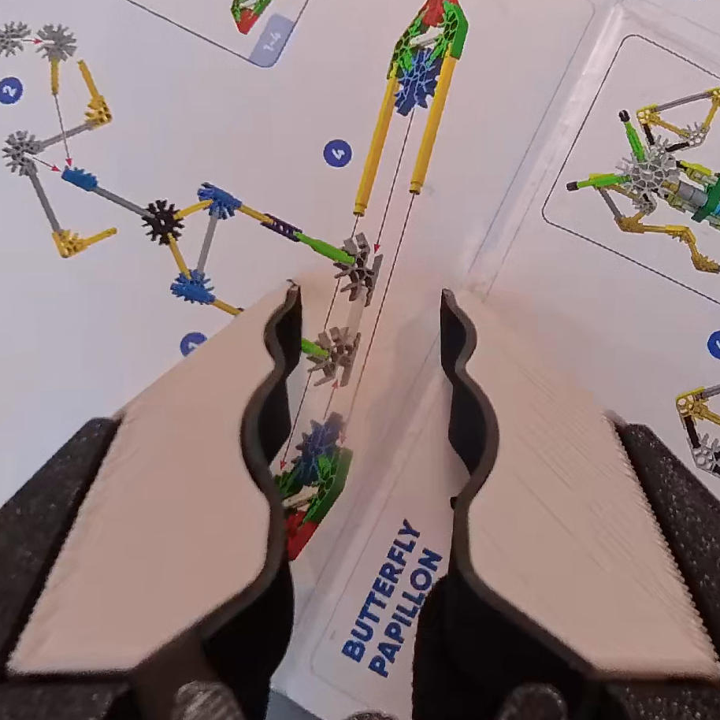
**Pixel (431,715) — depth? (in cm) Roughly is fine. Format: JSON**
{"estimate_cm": 14}

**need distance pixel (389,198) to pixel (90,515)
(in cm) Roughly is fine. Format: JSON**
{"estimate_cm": 10}

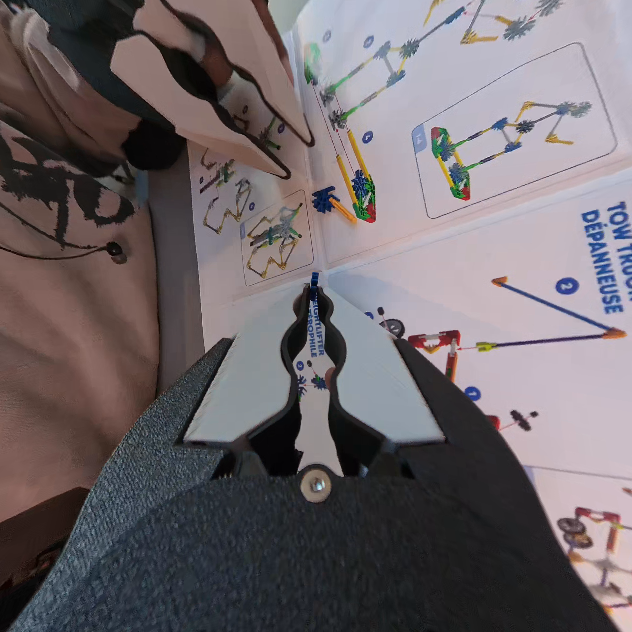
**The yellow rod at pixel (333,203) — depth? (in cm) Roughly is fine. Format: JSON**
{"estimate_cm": 17}

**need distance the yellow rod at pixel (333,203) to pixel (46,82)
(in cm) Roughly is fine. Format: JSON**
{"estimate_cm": 32}

